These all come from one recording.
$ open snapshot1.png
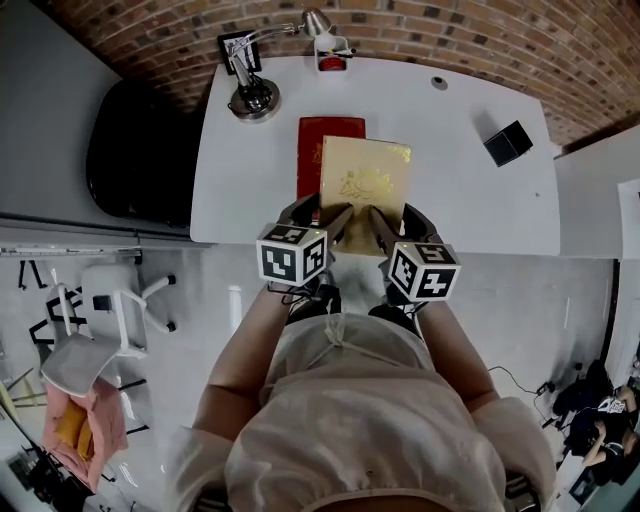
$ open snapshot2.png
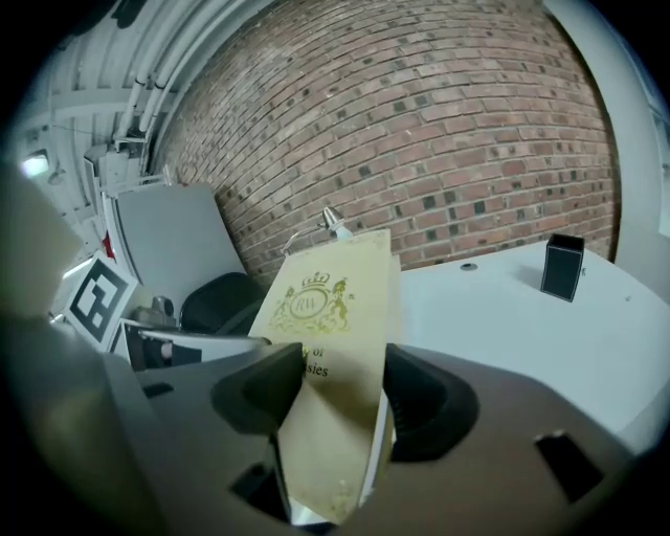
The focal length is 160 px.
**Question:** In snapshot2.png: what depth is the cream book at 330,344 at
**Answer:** 0.098 metres.

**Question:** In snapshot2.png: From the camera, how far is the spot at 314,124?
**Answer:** 0.468 metres.

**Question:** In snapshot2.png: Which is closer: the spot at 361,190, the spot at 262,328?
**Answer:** The spot at 262,328.

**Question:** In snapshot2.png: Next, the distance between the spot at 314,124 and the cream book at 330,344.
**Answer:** 0.701 metres.

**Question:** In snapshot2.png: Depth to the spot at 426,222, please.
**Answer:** 0.504 metres.

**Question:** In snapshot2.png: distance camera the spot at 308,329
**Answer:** 0.110 metres.

